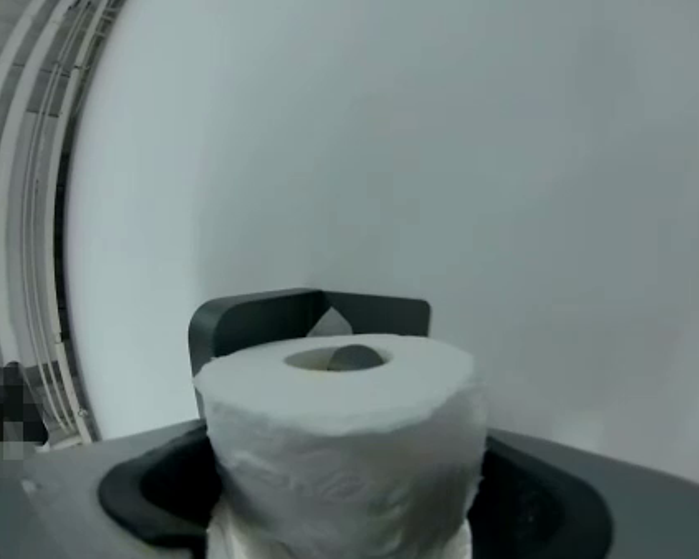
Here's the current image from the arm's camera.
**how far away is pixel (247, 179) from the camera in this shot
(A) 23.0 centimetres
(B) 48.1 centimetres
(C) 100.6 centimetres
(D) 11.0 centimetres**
A

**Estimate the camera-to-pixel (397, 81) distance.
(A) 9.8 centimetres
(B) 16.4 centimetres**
B

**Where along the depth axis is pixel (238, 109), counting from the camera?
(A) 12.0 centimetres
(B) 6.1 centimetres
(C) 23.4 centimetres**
C

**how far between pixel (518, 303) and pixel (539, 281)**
1.9 centimetres

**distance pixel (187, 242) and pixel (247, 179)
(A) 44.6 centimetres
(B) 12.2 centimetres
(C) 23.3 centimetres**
B

